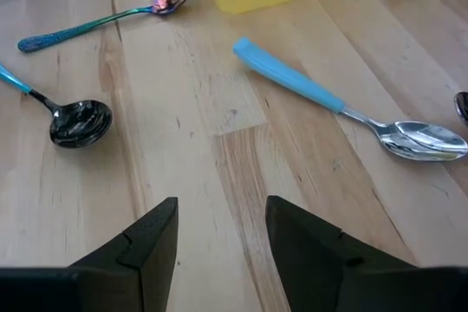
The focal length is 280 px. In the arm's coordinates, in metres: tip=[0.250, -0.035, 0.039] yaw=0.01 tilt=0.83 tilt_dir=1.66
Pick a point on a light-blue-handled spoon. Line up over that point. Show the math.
Light-blue-handled spoon: pixel (419, 141)
Spot straight below the gripper: (224, 238)
Offset right in the image: about 0.115 m
Offset up in the image: about 0.050 m
Image right, in the arm's axes = (cos(yaw), sin(yaw)) = (cos(0.01), sin(0.01)) = (1.000, 0.010)
Image up, in the arm's axes = (-sin(yaw), cos(yaw)) = (-0.010, 1.000)
Move = offset right * image right + offset up * image up = 0.115 * (1.000, 0.010) + 0.050 * (-0.010, 1.000) = (0.115, 0.051) m
Target = tip + move = (0.250, -0.035) + (0.115, 0.051) = (0.365, 0.016) m
Length of the move = sqrt(0.115^2 + 0.051^2) = 0.126 m
Lined up before the move (within 0.02 m)? 0.126 >= 0.02, so no
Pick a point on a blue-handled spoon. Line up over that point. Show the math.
Blue-handled spoon: pixel (82, 120)
Spot straight below the gripper: (224, 238)
Offset right in the image: about -0.089 m
Offset up in the image: about 0.075 m
Image right, in the arm's axes = (cos(yaw), sin(yaw)) = (cos(0.01), sin(0.01)) = (1.000, 0.010)
Image up, in the arm's axes = (-sin(yaw), cos(yaw)) = (-0.010, 1.000)
Move = offset right * image right + offset up * image up = -0.089 * (1.000, 0.010) + 0.075 * (-0.010, 1.000) = (-0.090, 0.074) m
Target = tip + move = (0.250, -0.035) + (-0.090, 0.074) = (0.160, 0.039) m
Length of the move = sqrt((-0.090)^2 + 0.074^2) = 0.117 m
Lined up before the move (within 0.02 m)? 0.117 >= 0.02, so no
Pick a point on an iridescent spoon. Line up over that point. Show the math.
Iridescent spoon: pixel (34, 43)
Spot straight below the gripper: (224, 238)
Offset right in the image: about -0.160 m
Offset up in the image: about 0.171 m
Image right, in the arm's axes = (cos(yaw), sin(yaw)) = (cos(0.01), sin(0.01)) = (1.000, 0.010)
Image up, in the arm's axes = (-sin(yaw), cos(yaw)) = (-0.010, 1.000)
Move = offset right * image right + offset up * image up = -0.160 * (1.000, 0.010) + 0.171 * (-0.010, 1.000) = (-0.162, 0.169) m
Target = tip + move = (0.250, -0.035) + (-0.162, 0.169) = (0.088, 0.134) m
Length of the move = sqrt((-0.162)^2 + 0.169^2) = 0.234 m
Lined up before the move (within 0.02 m)? 0.234 >= 0.02, so no
